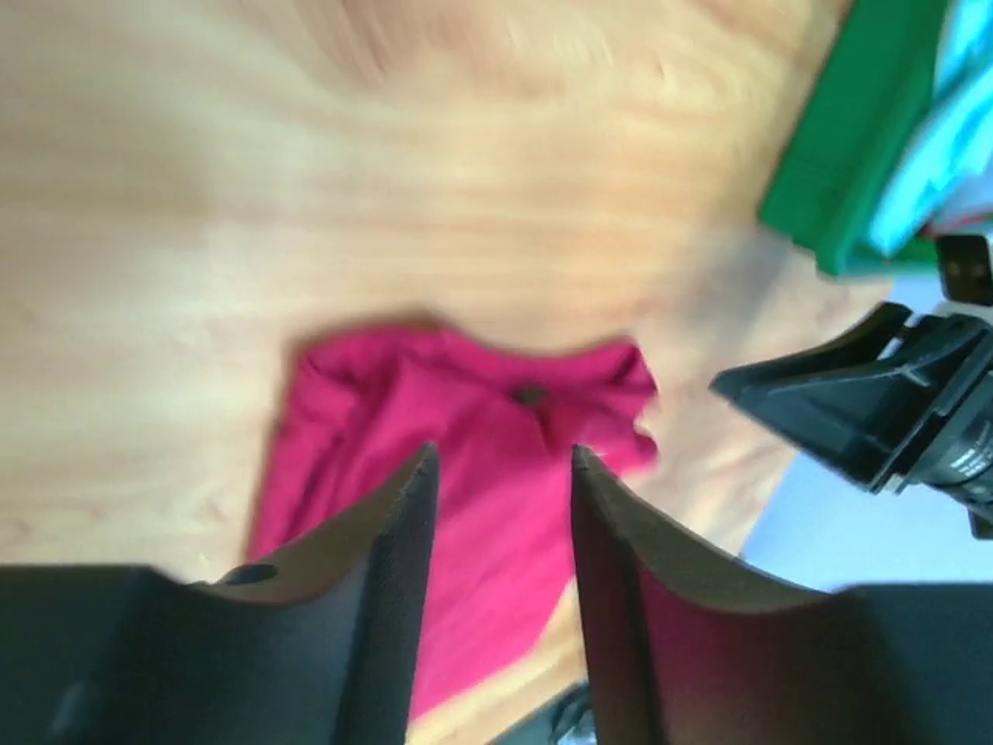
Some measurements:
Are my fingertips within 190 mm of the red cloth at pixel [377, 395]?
Yep
